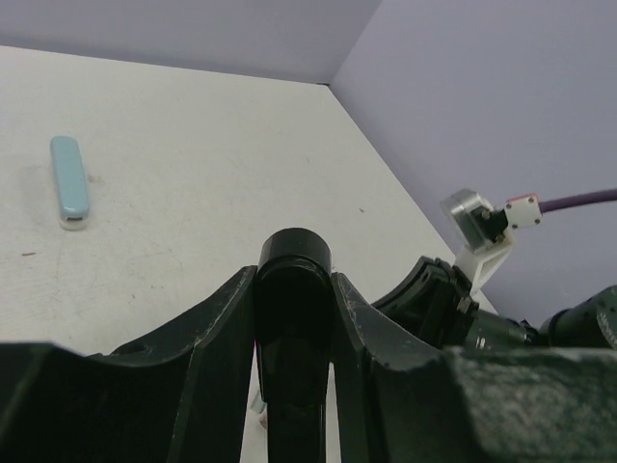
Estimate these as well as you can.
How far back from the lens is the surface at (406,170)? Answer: Estimated at 89.1 centimeters.
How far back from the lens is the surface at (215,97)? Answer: Estimated at 70.6 centimeters.
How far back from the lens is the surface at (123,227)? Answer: Estimated at 46.3 centimeters.
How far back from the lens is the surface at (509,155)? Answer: Estimated at 72.7 centimeters.
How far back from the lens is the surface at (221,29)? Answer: Estimated at 69.9 centimeters.
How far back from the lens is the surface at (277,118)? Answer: Estimated at 76.7 centimeters.
